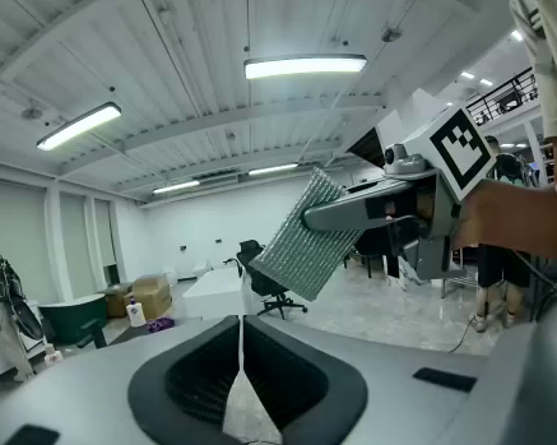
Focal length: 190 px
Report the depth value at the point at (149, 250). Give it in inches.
179.7 inches.
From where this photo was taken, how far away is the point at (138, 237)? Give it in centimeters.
446.1 centimeters.
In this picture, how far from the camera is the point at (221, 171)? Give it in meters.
4.580 meters.
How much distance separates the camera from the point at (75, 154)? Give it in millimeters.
1899 millimeters.
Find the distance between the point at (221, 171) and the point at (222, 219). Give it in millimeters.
1284 millimeters.
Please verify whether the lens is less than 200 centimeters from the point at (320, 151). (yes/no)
No.
